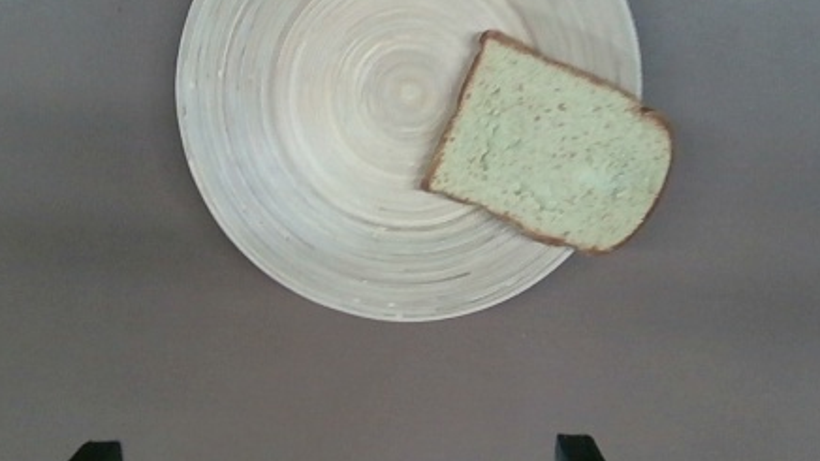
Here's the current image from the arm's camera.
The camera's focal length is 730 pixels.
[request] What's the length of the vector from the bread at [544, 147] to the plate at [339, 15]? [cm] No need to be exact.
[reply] 16 centimetres
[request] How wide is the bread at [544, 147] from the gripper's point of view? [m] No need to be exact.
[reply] 0.14 metres
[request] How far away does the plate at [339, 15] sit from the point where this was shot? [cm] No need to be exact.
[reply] 49 centimetres
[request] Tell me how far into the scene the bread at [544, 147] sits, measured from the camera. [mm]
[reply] 471 millimetres
